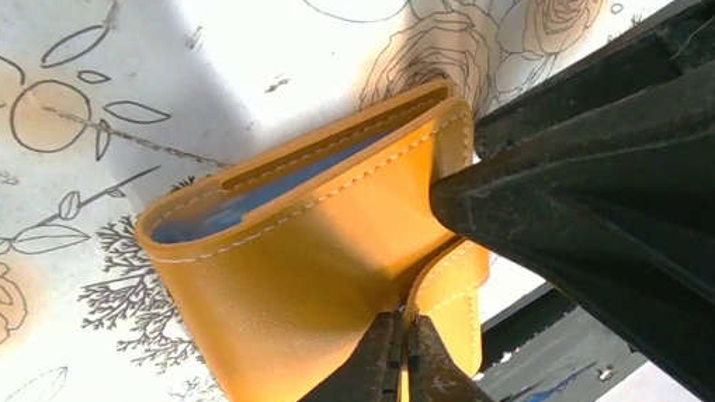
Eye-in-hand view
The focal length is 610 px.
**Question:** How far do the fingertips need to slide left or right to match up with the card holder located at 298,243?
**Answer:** 2.0 cm left.

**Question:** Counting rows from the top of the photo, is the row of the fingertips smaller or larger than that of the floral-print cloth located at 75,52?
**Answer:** Larger.

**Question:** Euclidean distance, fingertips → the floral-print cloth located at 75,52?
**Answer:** 9.0 cm.

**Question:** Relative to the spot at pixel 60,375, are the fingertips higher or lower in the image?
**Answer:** Higher.

